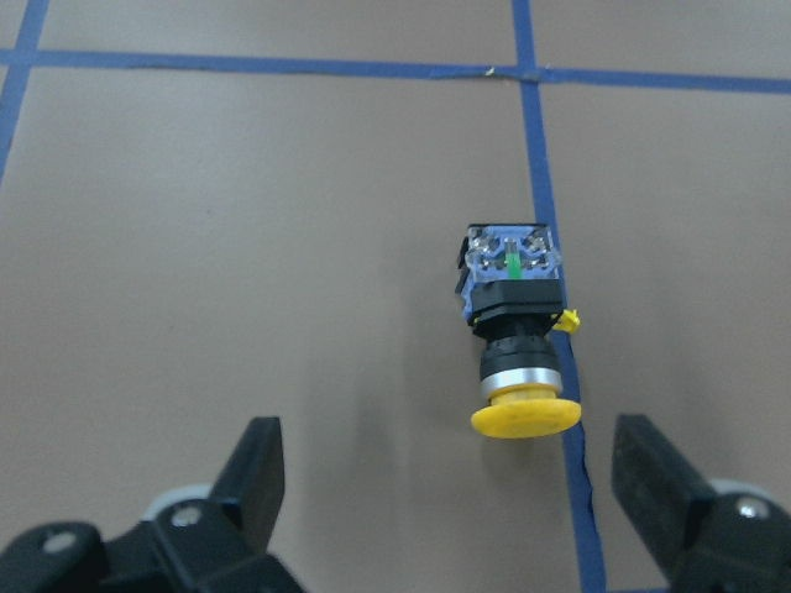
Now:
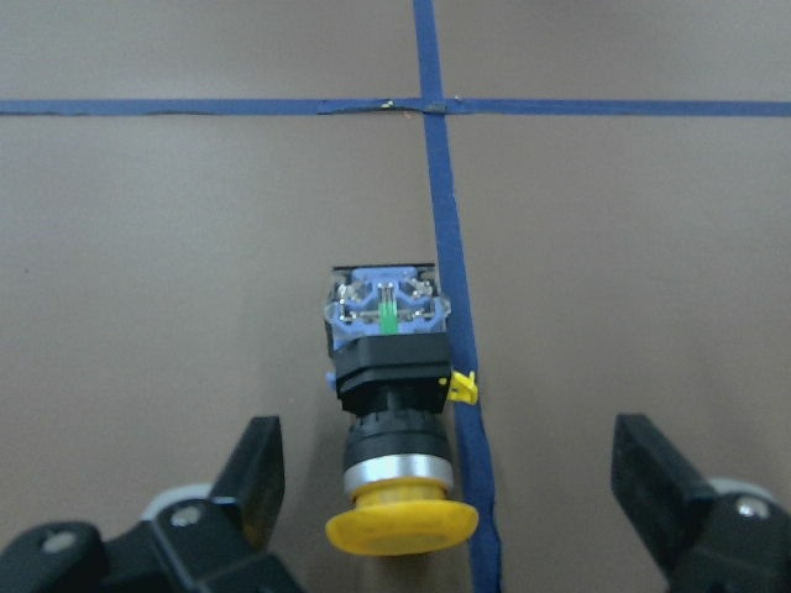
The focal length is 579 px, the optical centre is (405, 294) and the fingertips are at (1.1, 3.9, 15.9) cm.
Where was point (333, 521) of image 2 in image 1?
[476, 414]
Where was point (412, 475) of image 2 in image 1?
[535, 382]
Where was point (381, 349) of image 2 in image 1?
[511, 290]
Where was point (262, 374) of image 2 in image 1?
[403, 303]
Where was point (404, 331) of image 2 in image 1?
[527, 277]
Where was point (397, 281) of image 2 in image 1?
[519, 237]
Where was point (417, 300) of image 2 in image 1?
[534, 253]
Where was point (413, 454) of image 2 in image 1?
[536, 367]
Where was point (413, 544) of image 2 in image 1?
[532, 430]
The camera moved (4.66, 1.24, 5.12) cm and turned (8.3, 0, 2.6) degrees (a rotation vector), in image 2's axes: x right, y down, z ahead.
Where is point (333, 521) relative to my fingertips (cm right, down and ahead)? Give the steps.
Match in image 1: (476, 414)
Lens distortion: small
Corrected for the turn = (476, 414) rotated by (-8.3, 0, -2.6) degrees = (487, 501)
Disparity in x = 487 − 333 = 154 px
Pixels from centre = 487 − 405 = 82 px
Depth = (focal length × move right − pixels from centre × move ahead) ÷ disparity = (579 × 4.66 − 82 × 5.12) ÷ 154 = (2698.14 − 419.84) ÷ 154 = 2278.3 ÷ 154 = 14.8 cm
Right of the camera = (x − centre x) × depth ÷ focal length = (333 − 405) × 14.8 ÷ 579 = -1.8 cm
Down from the camera = (y − centre y) × depth ÷ focal length = (521 − 294) × 14.8 ÷ 579 = 5.8 cm
Offset = (right, down, depth) − fingertips = (-1.8, 5.8, 14.8) − (1.1, 3.9, 15.9) = (-2.9, 1.9, -1.1) cm
If I closed now, would that point be between the fingertips? maybe
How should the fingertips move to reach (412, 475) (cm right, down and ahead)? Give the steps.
Match in image 1: (535, 382)
Lens distortion: small
Corrected for the turn = (535, 382) rotated by (-8.3, 0, -2.6) degrees = (545, 464)
Disparity in x = 545 − 412 = 133 px
Pixels from centre = 545 − 405 = 140 px
Depth = (focal length × move right − pixels from centre × move ahead) ÷ disparity = (579 × 4.66 − 140 × 5.12) ÷ 133 = (2698.14 − 716.8) ÷ 133 = 1981.34 ÷ 133 = 14.9 cm
Right of the camera = (x − centre x) × depth ÷ focal length = (412 − 405) × 14.9 ÷ 579 = 0.2 cm
Down from the camera = (y − centre y) × depth ÷ focal length = (475 − 294) × 14.9 ÷ 579 = 4.7 cm
Offset = (right, down, depth) − fingertips = (0.2, 4.7, 14.9) − (1.1, 3.9, 15.9) = (-0.9, 0.8, -1.0) cm
If I closed now, would that point be between the fingertips? yes
